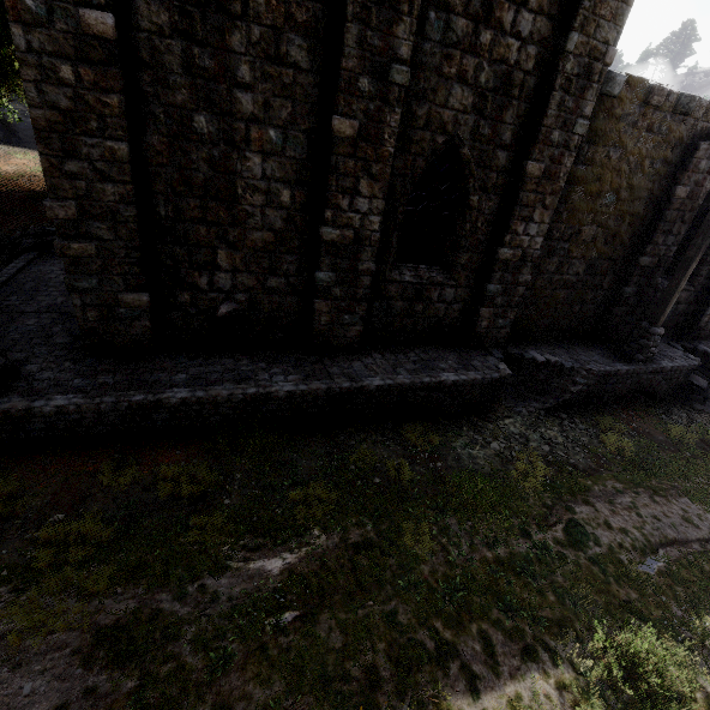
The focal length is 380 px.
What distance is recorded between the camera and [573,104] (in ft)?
27.5

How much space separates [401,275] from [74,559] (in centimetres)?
813

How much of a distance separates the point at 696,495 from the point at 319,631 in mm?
8977

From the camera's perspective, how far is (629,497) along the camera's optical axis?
330 inches

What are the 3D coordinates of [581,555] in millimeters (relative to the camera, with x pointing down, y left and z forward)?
(3554, -3997, 6854)

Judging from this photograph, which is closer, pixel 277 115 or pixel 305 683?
pixel 305 683

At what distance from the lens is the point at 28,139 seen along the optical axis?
25472 millimetres

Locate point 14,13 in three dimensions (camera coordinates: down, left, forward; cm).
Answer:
(-470, 468, 520)

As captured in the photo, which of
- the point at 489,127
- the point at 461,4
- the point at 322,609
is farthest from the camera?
the point at 489,127

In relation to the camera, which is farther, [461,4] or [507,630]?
[461,4]

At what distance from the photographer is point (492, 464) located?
8.58 meters

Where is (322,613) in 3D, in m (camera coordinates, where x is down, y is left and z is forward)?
(3.49, 0.45, 5.22)

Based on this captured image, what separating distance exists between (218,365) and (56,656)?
5.23 metres

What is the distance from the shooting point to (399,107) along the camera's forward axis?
723 centimetres

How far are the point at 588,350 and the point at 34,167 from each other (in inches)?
1154

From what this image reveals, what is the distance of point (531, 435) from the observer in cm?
982

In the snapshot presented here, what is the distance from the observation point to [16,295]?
982 centimetres

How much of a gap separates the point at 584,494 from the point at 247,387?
7427 mm

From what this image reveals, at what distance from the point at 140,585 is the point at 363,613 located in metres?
2.99

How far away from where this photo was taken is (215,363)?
8.49 meters

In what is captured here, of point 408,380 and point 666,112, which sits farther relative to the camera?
point 666,112

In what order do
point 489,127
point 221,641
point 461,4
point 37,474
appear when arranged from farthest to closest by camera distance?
point 489,127
point 461,4
point 37,474
point 221,641

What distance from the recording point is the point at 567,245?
1080 centimetres
